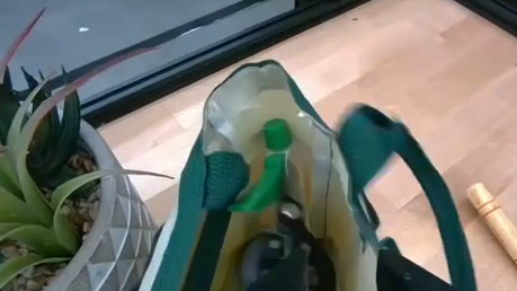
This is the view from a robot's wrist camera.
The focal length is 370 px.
On the horizontal axis of the image, the gripper is positioned relative to the green strap located at (367, 144) on the left.
To place the potted plant located at (21, 209) at the green strap located at (367, 144), the robot would have to move it horizontally to the right in the image.
Sliding the green strap located at (367, 144) over to the potted plant located at (21, 209) would move it in the image in this vertical direction: down.
